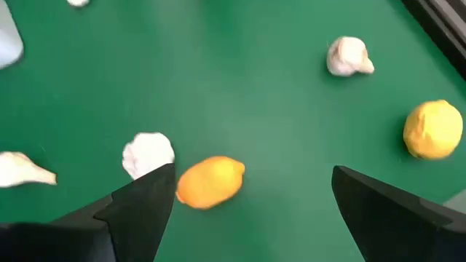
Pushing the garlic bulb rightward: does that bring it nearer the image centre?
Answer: yes
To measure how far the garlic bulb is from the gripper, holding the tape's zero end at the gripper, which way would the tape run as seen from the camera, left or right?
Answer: left
